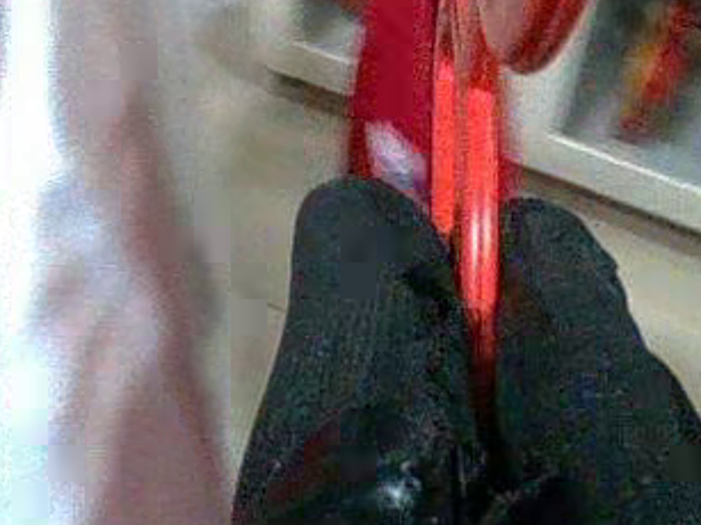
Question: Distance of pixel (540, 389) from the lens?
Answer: approx. 68 mm

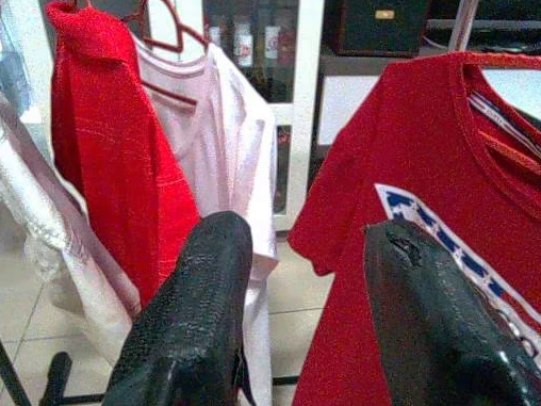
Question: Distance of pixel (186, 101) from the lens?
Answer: approx. 502 mm

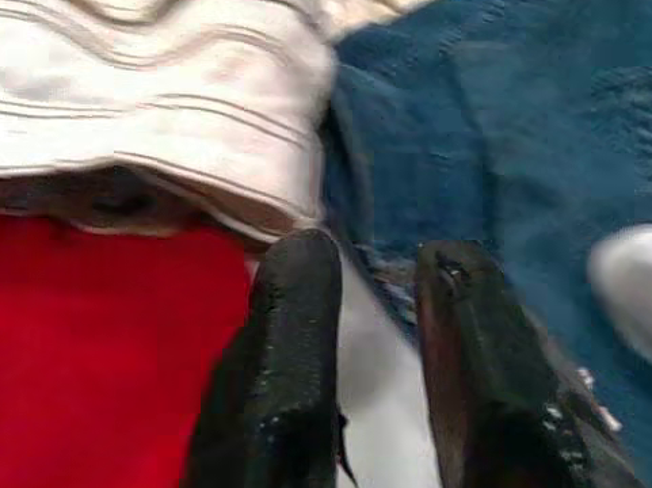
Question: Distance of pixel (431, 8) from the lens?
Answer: approx. 336 mm

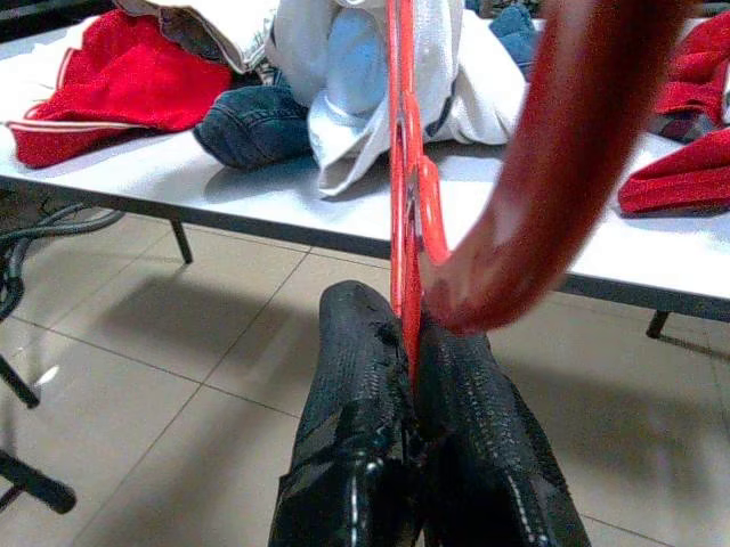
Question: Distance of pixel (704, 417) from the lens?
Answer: approx. 903 mm

